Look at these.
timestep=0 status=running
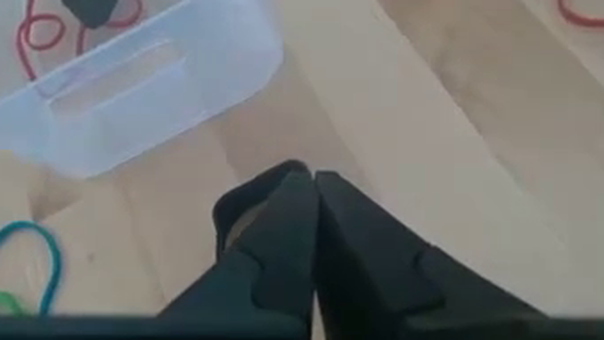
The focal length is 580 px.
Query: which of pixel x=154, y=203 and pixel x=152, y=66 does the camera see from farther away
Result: Ranking pixel x=154, y=203 and pixel x=152, y=66 by depth, the farther comes out as pixel x=154, y=203.
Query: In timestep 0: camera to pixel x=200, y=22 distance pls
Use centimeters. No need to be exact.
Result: Judging by eye, pixel x=200, y=22 is 19 cm from the camera.
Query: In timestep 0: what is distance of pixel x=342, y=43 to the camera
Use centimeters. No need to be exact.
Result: The scene depth at pixel x=342, y=43 is 26 cm.
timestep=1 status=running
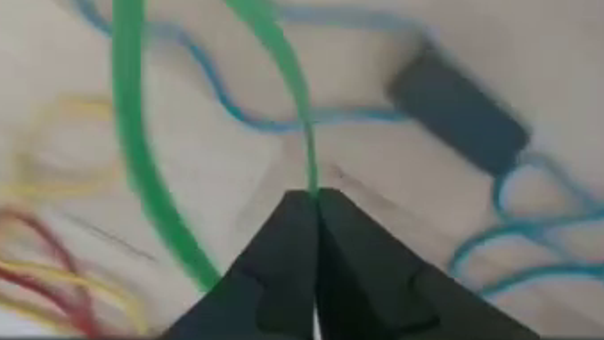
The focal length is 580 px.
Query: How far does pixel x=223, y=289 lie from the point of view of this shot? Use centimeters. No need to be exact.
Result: The estimated depth of pixel x=223, y=289 from the camera is 7 cm.
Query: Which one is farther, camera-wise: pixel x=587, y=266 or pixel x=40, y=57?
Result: Of pixel x=587, y=266 and pixel x=40, y=57, the more remote from the camera is pixel x=587, y=266.
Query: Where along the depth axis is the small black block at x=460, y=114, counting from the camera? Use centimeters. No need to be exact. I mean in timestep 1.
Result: The distance between the lens and the small black block at x=460, y=114 is 22 cm.
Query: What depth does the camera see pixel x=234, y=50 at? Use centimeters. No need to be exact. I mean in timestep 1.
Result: Pixel x=234, y=50 appears at a camera distance of 20 cm.
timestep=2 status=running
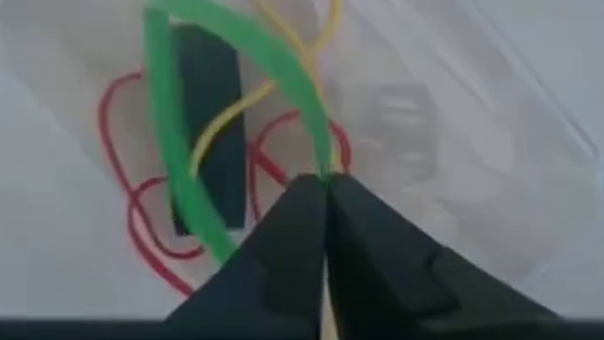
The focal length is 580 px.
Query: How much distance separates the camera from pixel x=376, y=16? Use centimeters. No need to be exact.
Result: In camera coordinates, pixel x=376, y=16 has a depth of 17 cm.
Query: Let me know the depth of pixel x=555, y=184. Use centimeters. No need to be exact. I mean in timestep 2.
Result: Relative to the camera, pixel x=555, y=184 sits at a depth of 19 cm.
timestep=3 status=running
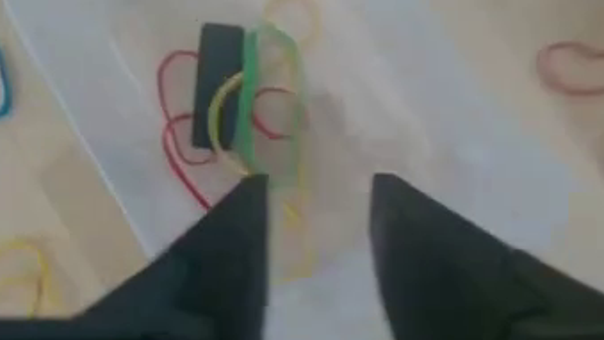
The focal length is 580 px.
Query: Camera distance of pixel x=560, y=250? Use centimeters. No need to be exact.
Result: Pixel x=560, y=250 is at a depth of 29 cm.
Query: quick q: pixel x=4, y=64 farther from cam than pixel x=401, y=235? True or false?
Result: True
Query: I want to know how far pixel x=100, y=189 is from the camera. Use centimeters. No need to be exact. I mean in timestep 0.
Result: Relative to the camera, pixel x=100, y=189 sits at a depth of 26 cm.
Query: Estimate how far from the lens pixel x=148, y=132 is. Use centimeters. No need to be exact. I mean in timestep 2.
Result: Looking through the camera, pixel x=148, y=132 is about 17 cm away.
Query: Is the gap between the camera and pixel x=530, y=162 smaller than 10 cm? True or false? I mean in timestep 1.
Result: False
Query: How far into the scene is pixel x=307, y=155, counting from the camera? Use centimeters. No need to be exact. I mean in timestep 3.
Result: The range from the camera to pixel x=307, y=155 is 29 cm.
